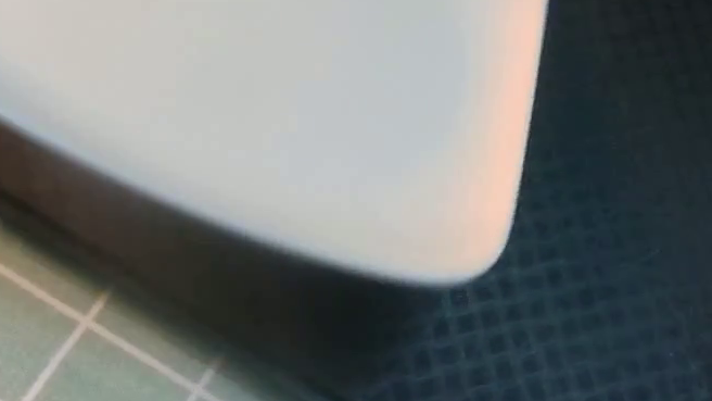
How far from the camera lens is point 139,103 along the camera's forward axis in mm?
310

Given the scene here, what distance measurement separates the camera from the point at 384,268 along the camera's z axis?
0.303 m

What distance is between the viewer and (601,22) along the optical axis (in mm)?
447

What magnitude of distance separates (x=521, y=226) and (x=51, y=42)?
0.199m

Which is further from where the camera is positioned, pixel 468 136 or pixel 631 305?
pixel 631 305

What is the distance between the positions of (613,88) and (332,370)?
0.586 ft

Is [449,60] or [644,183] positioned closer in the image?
[449,60]

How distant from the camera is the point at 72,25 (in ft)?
1.028

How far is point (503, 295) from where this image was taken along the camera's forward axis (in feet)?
1.316

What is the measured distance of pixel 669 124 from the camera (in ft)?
1.423

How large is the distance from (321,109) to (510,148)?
0.217 ft

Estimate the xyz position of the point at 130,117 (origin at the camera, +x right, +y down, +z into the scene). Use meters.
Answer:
(-0.067, -0.025, 0.307)

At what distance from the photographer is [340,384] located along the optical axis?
0.383m

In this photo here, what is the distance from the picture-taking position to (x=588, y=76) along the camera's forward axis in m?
0.437

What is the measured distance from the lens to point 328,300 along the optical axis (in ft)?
1.291

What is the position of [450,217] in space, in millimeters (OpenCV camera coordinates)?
(31, 6, 320)

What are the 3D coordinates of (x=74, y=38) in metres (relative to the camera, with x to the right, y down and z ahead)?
(-0.085, -0.049, 0.312)

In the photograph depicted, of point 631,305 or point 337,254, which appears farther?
point 631,305

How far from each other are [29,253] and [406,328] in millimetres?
145

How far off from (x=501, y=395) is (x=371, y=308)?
0.062m
